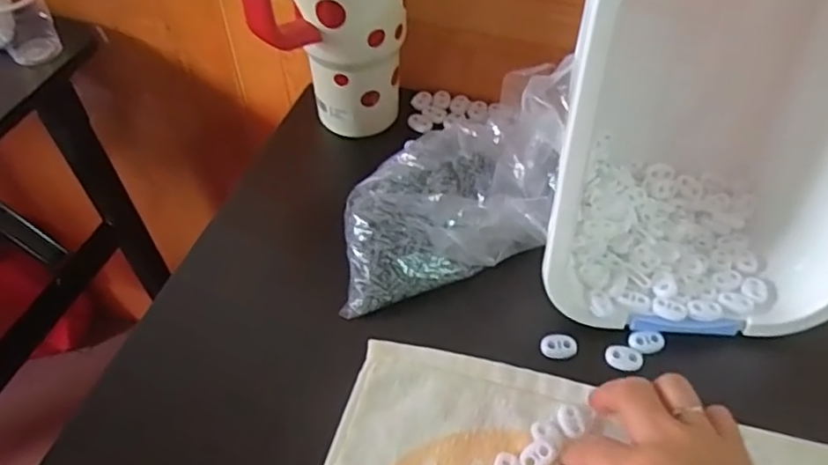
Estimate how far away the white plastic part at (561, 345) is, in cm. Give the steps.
Endpoints: (539, 346), (577, 346)
True size: about 2.5 cm
Size in the image = 577 - 539 = 38 px
Focal length: about 630 px
Depth = focal length * true size / size in the image = 630 * 2.5 / 38 = 41.4 cm
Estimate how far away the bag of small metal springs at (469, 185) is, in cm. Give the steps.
Endpoints: (571, 55), (341, 316)
True size: about 23.4 cm
Size in the image = sqrt((571 - 341)^2 + (316 - 55)^2) = 348 px
Depth = focal length * true size / size in the image = 630 * 23.4 / 348 = 42.4 cm
